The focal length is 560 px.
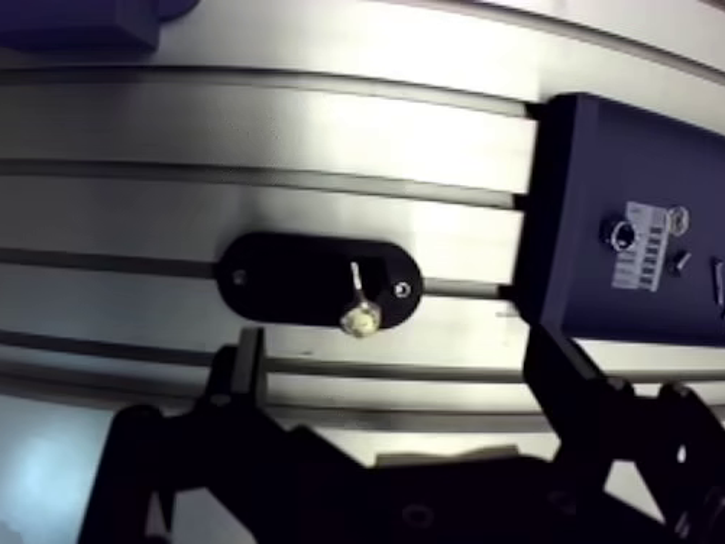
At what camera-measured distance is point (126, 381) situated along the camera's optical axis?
0.29 metres

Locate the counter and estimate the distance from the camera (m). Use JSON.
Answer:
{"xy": [198, 129], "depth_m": 0.261}

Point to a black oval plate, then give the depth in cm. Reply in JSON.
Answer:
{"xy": [275, 275], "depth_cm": 27.3}

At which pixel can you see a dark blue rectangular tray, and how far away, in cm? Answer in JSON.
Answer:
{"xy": [579, 174], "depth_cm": 25.8}

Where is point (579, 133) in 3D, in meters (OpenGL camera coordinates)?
(0.108, 0.067, -0.253)

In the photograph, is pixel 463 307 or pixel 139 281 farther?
pixel 463 307

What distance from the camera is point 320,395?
0.30 metres

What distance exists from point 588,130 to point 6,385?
0.35 meters

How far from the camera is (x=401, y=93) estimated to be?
27.6 cm

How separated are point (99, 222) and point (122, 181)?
0.03 metres

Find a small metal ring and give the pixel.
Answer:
(621,233)

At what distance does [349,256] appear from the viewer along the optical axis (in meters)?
0.28

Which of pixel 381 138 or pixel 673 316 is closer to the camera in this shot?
pixel 381 138

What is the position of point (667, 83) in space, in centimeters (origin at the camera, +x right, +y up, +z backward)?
(18.6, 11.2, -28.3)

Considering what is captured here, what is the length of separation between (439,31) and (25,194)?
23.4 centimetres

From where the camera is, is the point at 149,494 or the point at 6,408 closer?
the point at 149,494

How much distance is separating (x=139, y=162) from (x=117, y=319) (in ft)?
0.28

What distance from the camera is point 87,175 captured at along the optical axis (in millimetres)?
260

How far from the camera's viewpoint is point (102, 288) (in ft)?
0.90

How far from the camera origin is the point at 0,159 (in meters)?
0.25

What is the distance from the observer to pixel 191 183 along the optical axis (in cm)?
26.7
